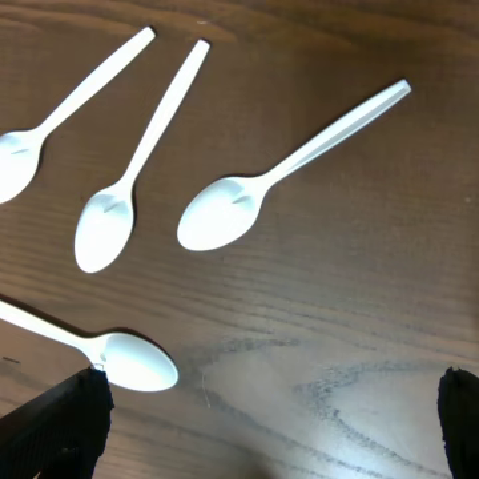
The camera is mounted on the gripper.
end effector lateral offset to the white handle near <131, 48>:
Left 0.09 m.
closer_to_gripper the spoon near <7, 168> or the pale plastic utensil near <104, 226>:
The pale plastic utensil.
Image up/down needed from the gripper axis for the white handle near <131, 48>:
Up.
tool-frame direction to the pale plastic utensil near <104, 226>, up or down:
Down.
